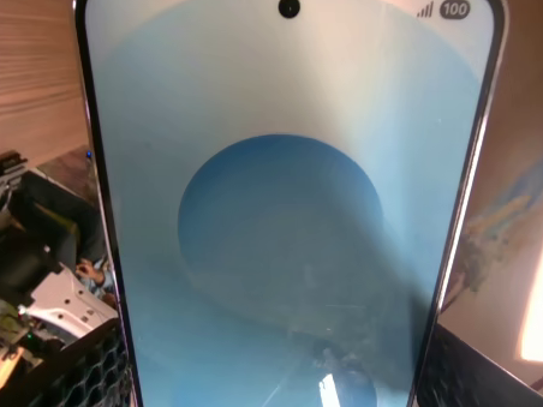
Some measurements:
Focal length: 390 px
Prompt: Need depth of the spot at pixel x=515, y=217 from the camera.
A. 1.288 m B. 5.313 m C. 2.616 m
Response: C

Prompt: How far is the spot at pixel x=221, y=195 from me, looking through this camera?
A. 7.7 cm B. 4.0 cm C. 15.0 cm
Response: A

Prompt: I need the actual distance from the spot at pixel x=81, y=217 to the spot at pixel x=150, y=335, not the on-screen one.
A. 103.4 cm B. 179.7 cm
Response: B

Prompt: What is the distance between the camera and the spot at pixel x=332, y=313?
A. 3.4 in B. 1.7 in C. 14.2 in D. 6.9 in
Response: A

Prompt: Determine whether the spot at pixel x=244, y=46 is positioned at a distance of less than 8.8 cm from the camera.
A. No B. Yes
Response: B

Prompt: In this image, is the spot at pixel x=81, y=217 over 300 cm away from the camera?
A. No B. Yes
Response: A

